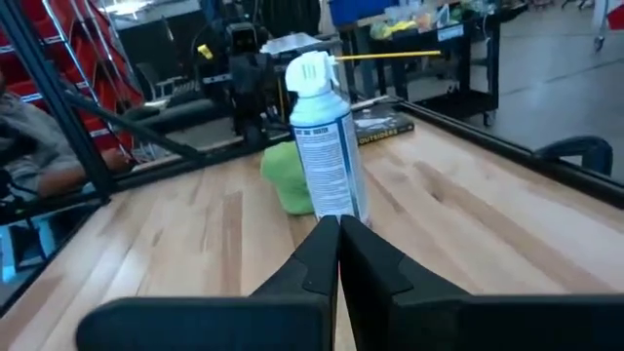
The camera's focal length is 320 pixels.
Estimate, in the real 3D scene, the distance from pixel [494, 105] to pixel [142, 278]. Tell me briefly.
Around 2.89 meters, point to point.
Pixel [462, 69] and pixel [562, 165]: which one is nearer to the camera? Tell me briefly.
Pixel [562, 165].
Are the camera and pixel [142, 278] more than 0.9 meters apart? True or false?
false
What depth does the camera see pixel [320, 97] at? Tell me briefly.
Maybe 0.32 meters.
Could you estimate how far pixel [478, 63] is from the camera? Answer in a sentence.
Its depth is about 3.04 meters.
